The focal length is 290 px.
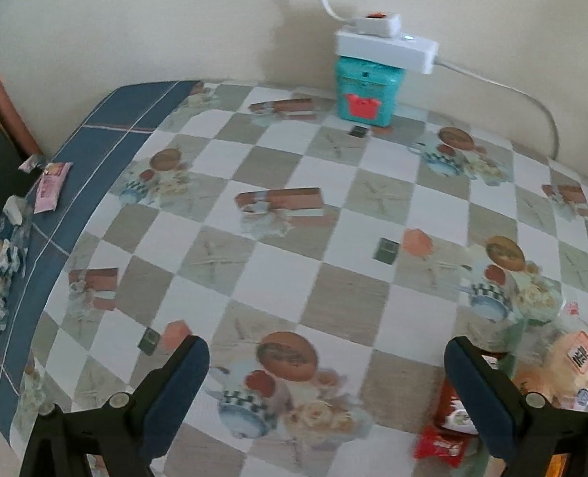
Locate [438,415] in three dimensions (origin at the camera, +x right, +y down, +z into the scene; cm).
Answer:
(10.6, 13.3, 17.0)

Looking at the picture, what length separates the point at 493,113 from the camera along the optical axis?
316 millimetres

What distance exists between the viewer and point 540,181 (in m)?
0.288

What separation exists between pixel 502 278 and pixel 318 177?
223 mm

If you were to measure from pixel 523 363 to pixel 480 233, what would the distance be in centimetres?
14.4

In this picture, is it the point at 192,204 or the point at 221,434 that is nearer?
the point at 221,434

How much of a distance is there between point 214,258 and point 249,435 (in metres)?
0.167

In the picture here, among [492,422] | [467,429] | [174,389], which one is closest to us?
[492,422]

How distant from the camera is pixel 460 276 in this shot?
242 millimetres

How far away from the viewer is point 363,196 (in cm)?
29.8

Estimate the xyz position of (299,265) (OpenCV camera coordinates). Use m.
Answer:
(0.005, 0.025, 0.267)

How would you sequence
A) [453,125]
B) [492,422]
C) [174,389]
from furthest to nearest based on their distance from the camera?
1. [453,125]
2. [174,389]
3. [492,422]

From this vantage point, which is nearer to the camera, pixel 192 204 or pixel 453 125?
pixel 192 204

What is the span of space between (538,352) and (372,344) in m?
0.146

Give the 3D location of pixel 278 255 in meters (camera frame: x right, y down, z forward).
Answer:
(-0.015, 0.016, 0.274)

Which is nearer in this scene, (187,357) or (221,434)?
(187,357)

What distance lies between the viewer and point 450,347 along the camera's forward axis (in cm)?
9.5

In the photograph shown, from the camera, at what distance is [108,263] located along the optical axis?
0.292m

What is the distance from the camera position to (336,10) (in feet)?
0.944

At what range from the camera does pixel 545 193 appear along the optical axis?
11.01 inches

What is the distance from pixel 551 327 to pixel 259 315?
0.827ft

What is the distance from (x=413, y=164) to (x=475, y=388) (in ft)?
0.954

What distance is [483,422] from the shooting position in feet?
0.206
